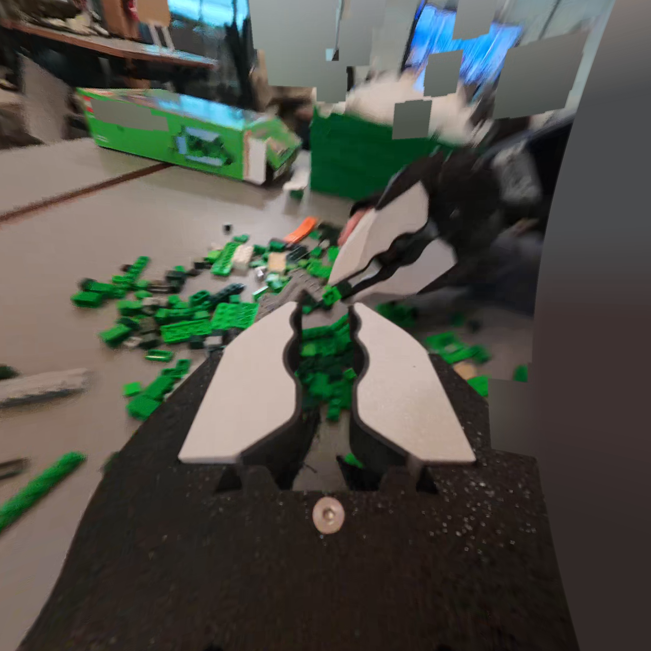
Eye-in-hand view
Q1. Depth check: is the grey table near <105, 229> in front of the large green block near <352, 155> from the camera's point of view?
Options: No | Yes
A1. Yes

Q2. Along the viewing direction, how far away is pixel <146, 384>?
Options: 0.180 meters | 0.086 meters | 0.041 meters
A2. 0.180 meters

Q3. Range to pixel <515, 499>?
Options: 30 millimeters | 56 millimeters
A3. 56 millimeters

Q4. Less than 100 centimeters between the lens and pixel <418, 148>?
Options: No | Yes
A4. Yes

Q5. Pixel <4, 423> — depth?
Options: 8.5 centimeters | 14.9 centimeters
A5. 14.9 centimeters

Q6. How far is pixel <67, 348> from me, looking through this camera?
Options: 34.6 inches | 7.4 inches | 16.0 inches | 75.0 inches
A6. 7.4 inches

